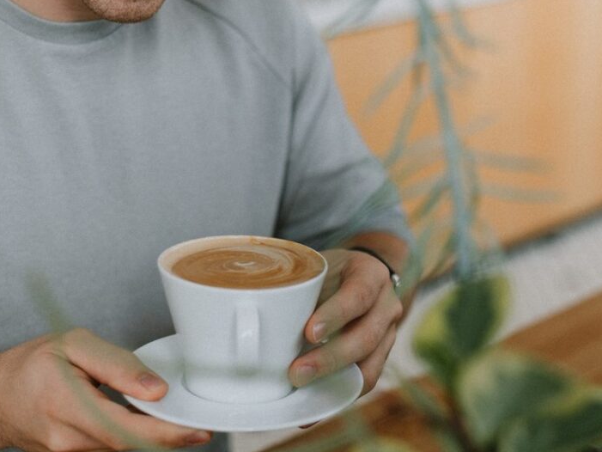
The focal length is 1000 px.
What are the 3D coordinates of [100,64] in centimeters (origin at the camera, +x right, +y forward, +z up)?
(-21, 109, 17)

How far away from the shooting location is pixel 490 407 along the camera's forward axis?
0.28 m

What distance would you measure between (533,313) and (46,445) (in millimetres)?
2144

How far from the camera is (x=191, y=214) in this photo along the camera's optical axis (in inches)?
45.1

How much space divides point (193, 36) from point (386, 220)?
312mm

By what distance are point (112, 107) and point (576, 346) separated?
0.55 metres

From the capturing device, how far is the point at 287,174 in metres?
1.26

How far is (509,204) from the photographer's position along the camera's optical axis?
2.92 m

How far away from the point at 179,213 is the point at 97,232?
0.33 ft

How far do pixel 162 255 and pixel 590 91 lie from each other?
8.61 ft

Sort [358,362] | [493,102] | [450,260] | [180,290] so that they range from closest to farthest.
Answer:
1. [450,260]
2. [180,290]
3. [358,362]
4. [493,102]

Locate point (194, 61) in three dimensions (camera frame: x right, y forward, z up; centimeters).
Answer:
(-12, 116, 19)

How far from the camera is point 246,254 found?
2.47ft

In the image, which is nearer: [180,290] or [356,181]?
[180,290]

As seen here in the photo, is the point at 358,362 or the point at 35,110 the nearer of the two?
the point at 358,362

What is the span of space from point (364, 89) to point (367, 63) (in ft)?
0.22

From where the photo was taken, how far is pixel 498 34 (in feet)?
9.33

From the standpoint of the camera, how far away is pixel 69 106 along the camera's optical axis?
3.48 feet

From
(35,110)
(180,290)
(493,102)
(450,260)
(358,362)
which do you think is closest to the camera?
(450,260)

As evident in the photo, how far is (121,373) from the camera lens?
0.68 meters

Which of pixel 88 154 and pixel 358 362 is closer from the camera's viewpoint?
pixel 358 362

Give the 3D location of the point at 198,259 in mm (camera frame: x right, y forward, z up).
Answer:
(-75, 743, -25)

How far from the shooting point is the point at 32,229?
1.04m
